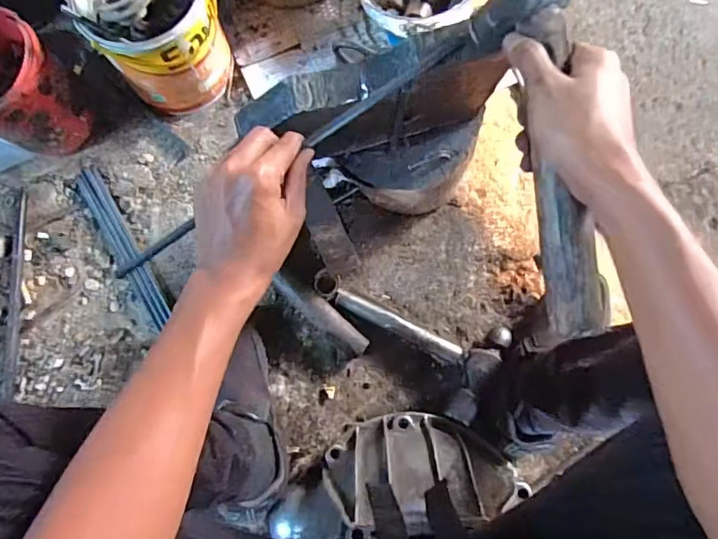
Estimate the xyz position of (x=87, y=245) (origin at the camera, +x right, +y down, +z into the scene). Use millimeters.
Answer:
(-421, -38, 777)

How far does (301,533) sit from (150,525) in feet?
1.19

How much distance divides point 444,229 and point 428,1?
36.5 cm

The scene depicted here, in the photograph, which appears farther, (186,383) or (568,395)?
(568,395)

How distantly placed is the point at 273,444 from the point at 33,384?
37.5 cm

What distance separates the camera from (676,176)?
0.79 meters

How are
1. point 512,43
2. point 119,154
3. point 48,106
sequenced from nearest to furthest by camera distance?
point 512,43, point 48,106, point 119,154

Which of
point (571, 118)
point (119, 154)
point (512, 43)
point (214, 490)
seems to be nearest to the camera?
point (571, 118)

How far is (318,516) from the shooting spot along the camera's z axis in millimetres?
616

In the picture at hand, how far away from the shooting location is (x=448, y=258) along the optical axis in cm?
76.6

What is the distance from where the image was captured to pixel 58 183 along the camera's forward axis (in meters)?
0.80

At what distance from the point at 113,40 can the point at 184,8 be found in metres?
0.11

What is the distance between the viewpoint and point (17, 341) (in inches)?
29.40

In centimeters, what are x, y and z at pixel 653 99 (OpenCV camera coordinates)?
(47.4, -27.5, 81.9)

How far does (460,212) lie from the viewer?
77.9 centimetres

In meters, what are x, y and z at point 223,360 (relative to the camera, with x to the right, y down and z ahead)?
(-0.093, 0.061, 0.349)

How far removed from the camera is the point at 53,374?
0.74 meters

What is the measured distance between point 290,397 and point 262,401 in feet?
0.24

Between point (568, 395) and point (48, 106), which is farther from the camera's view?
point (48, 106)

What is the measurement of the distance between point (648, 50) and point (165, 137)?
0.81 metres

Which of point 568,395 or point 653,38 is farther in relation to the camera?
point 653,38

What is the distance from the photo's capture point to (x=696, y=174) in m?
0.79

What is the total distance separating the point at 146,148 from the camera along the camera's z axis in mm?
801
